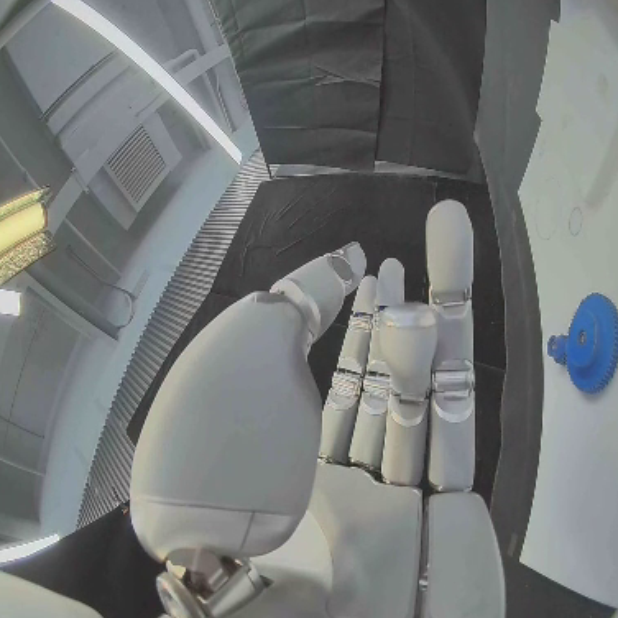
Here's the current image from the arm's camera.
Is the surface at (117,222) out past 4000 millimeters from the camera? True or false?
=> false
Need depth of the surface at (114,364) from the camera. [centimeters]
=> 115.9 centimeters.
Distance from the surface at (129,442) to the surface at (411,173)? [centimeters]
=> roughly 191.9 centimeters
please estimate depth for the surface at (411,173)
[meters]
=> Depth: 1.109 meters.
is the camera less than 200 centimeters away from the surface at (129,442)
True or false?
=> true
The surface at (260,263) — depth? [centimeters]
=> Its depth is about 113.1 centimeters.
